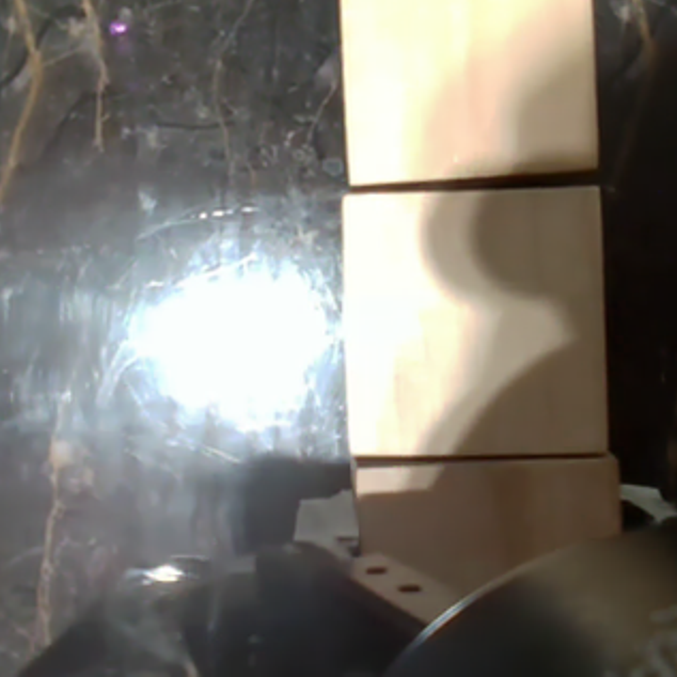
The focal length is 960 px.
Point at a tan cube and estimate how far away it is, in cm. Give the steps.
Position in the image: (464, 517)
Opposite edges: (362, 532), (620, 518)
Size in the image = √((620 − 362)² + (532 − 518)²) = 258 px
Physical size ≈ 4.9 cm
Depth = focal length × physical size ÷ size in the image = 960 × 4.9 ÷ 258 = 18.2 cm
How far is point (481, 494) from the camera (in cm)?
18.3
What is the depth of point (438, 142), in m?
0.184
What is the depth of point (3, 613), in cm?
23.5
